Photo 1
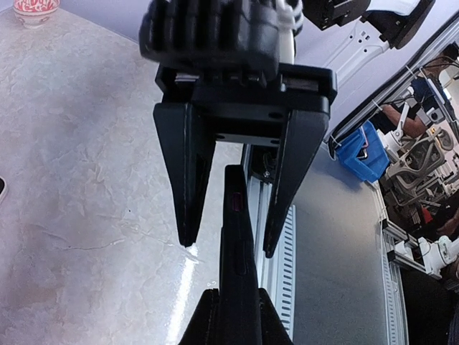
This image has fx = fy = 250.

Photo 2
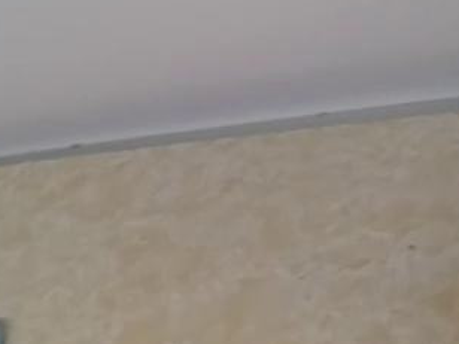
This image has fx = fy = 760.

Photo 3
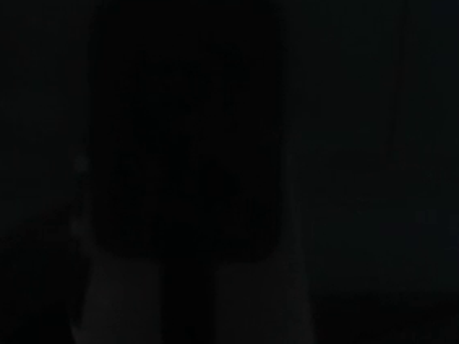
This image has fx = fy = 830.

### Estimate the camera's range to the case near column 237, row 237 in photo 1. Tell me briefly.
I'd say 9.4 centimetres.

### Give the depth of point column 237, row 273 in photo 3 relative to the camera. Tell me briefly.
About 10.4 centimetres.

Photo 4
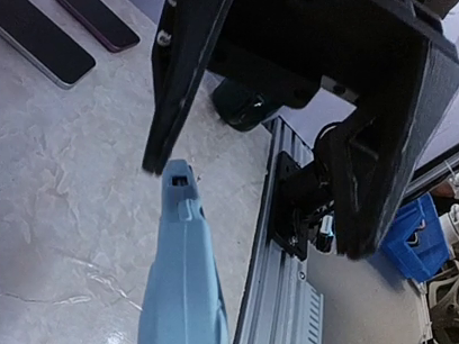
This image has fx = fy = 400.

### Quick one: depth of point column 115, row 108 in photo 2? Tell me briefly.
That's 66.1 centimetres.

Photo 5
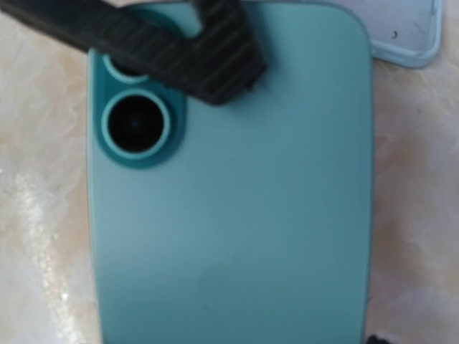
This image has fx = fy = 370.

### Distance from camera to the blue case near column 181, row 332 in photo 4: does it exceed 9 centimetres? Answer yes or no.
no

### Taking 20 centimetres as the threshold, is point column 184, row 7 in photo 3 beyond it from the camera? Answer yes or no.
no

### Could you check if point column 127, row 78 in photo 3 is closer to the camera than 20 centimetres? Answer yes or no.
yes

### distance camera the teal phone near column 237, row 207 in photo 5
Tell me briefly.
Approximately 9.2 centimetres.

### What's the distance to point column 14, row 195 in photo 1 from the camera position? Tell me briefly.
23.1 centimetres, roughly.

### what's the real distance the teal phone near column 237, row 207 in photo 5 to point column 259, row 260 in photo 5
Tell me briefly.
Roughly 1.4 centimetres in a straight line.

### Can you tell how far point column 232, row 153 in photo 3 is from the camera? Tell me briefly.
Around 10.6 centimetres.

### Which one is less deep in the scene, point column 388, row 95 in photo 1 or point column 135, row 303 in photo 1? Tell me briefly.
Point column 135, row 303 in photo 1 is the nearer one.

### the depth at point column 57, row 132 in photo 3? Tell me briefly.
It's about 10.8 centimetres away.

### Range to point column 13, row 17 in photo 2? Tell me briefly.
Around 61.6 centimetres.

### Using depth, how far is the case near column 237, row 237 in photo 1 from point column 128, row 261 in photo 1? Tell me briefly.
23.8 centimetres

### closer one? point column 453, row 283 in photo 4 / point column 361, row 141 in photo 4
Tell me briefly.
Point column 361, row 141 in photo 4 is the nearer one.

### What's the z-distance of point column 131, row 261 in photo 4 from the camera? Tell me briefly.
Around 31.5 centimetres.

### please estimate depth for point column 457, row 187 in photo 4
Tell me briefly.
About 117.0 centimetres.

